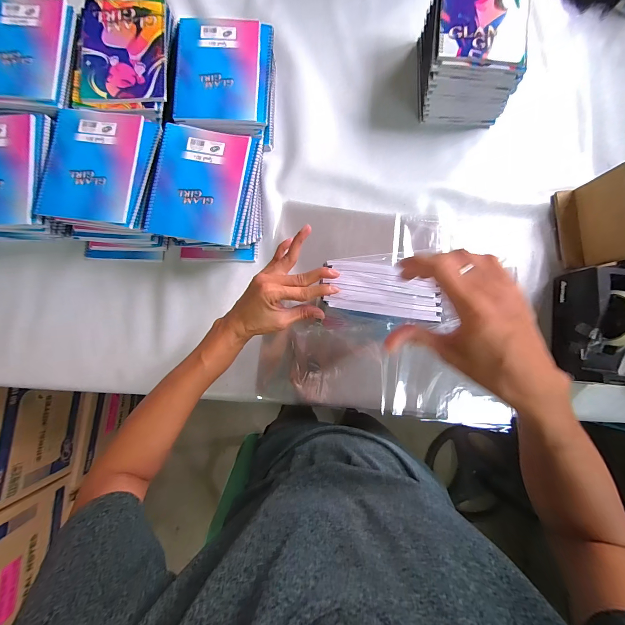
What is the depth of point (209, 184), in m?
0.490
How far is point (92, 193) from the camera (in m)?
0.488
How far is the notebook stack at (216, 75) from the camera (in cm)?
56.0
